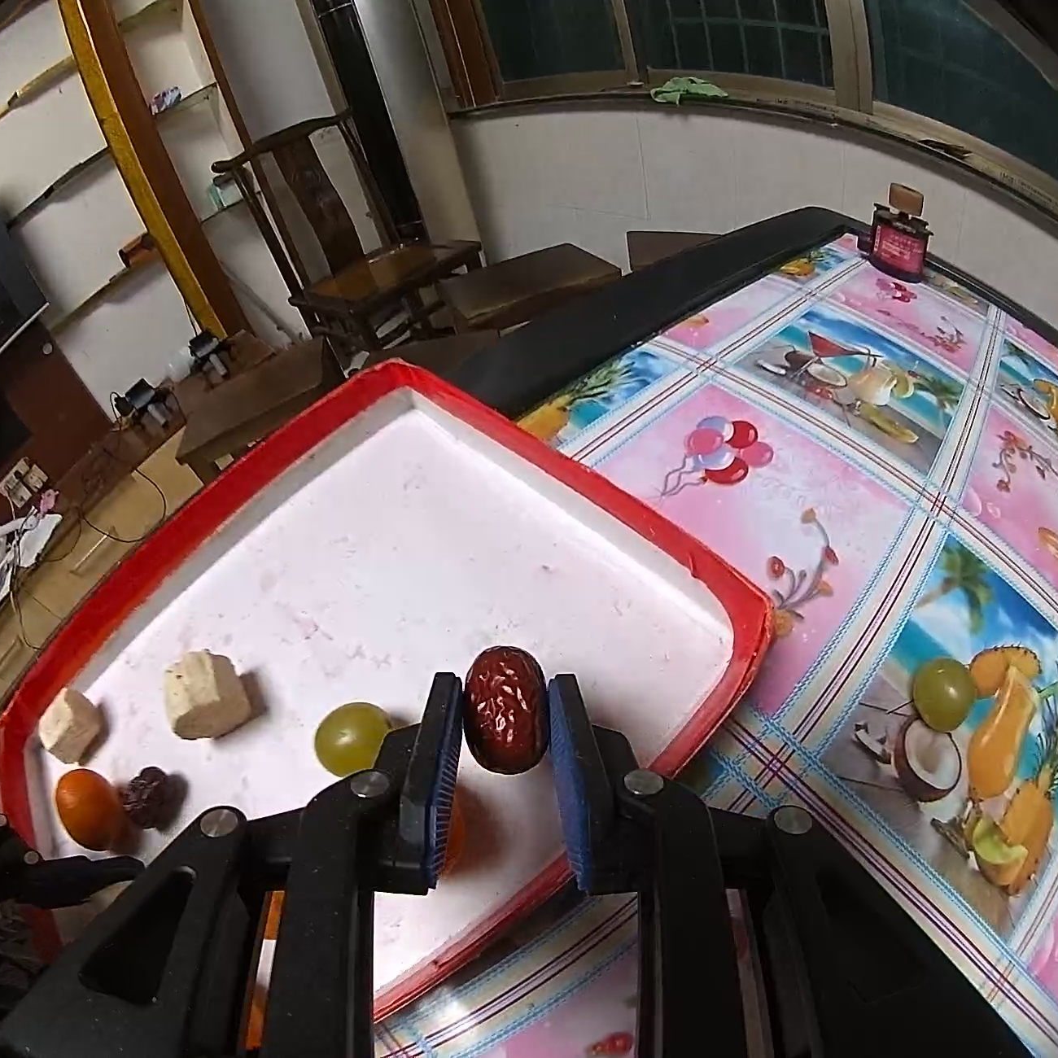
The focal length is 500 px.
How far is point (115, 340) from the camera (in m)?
1.274
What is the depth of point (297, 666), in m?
0.174
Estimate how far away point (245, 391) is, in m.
0.978
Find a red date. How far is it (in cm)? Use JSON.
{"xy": [504, 721], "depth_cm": 11.4}
